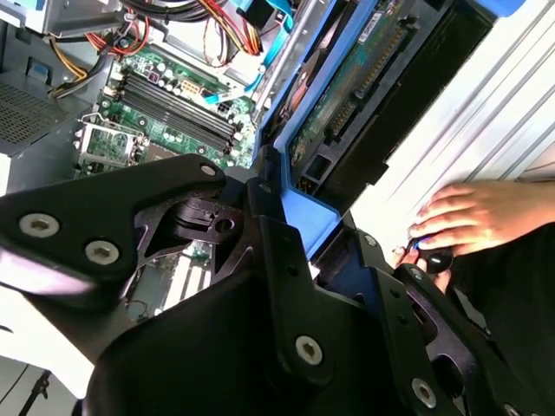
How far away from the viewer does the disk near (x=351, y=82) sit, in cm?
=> 11.9cm
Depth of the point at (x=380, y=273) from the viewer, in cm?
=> 10.4cm
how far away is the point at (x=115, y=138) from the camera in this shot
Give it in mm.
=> 408mm
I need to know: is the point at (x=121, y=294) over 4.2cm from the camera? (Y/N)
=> Y
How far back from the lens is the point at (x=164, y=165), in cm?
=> 10.0cm
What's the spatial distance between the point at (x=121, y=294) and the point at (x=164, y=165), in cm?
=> 4.3cm
